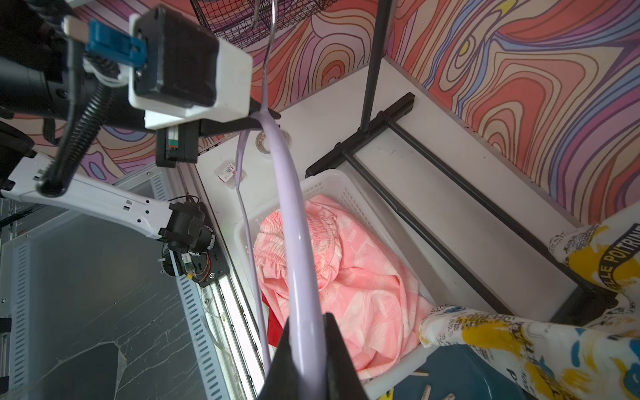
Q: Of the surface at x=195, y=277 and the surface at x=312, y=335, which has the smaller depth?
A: surface at x=312, y=335
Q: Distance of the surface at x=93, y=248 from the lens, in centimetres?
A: 57.1
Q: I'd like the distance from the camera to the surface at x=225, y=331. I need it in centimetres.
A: 47.2
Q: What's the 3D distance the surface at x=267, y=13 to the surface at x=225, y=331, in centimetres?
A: 68.5
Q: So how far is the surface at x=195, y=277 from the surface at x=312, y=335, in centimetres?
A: 52.5
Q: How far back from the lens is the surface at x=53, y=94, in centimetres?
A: 14.6
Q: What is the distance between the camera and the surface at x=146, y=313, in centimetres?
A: 49.8
